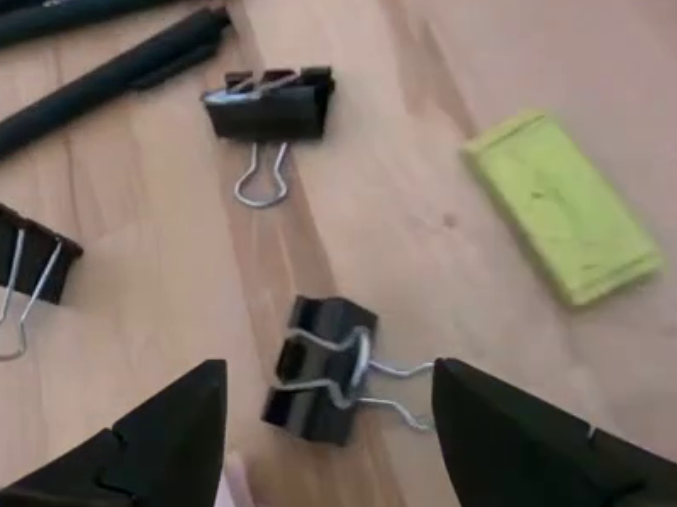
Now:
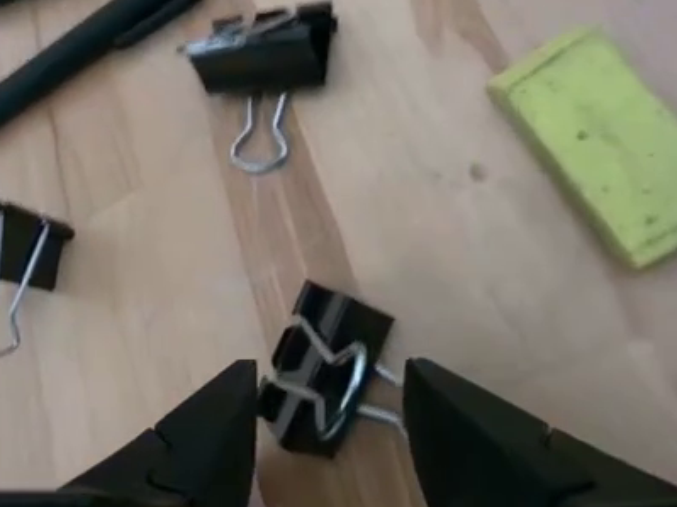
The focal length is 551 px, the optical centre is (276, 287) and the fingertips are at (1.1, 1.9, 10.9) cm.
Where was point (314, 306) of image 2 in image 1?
[309, 316]
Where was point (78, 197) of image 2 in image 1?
[89, 219]
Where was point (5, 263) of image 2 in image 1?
[21, 275]
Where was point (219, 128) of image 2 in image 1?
[225, 167]
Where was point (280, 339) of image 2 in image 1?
[281, 351]
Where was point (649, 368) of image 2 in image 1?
[586, 392]
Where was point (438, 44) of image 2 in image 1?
[421, 113]
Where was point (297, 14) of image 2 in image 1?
[302, 75]
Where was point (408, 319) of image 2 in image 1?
[387, 340]
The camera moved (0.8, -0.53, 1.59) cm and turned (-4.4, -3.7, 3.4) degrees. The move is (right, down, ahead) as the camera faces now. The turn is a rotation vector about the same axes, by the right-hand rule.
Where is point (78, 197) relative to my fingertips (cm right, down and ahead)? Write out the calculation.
In image 1: (89, 219)
Lens distortion: small
Corrected for the turn = (89, 219) rotated by (4.4, 3.7, -3.4) degrees = (121, 187)
Shift in x = 121 - 78 = 43 px
Pixels from centre = 121 - 276 = -155 px
Depth = (focal length * move right - pixels from centre * move ahead) / shift = (551 * 0.8 - (-155) * 1.59) / 43 = (440.8 - (-246.45)) / 43 = 687.25 / 43 = 16.0 cm
Right of the camera = (x - centre x) * depth / focal length = (78 - 276) * 16.0 / 551 = -5.7 cm
Down from the camera = (y - centre y) * depth / focal length = (197 - 287) * 16.0 / 551 = -2.6 cm
Offset = (right, down, depth) - fingertips = (-5.7, -2.6, 16.0) - (1.1, 1.9, 10.9) = (-6.8, -4.5, 5.1) cm
Between the fingers? no
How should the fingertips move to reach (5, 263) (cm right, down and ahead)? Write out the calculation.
In image 1: (21, 275)
Lens distortion: small
Corrected for the turn = (21, 275) rotated by (4.4, 3.7, -3.4) degrees = (61, 247)
Shift in x = 61 - 5 = 56 px
Pixels from centre = 61 - 276 = -215 px
Depth = (focal length * move right - pixels from centre * move ahead) / shift = (551 * 0.8 - (-215) * 1.59) / 56 = (440.8 - (-341.85)) / 56 = 782.65 / 56 = 14.0 cm
Right of the camera = (x - centre x) * depth / focal length = (5 - 276) * 14.0 / 551 = -6.9 cm
Down from the camera = (y - centre y) * depth / focal length = (263 - 287) * 14.0 / 551 = -0.6 cm
Offset = (right, down, depth) - fingertips = (-6.9, -0.6, 14.0) - (1.1, 1.9, 10.9) = (-8.0, -2.5, 3.1) cm
Between the fingers? no
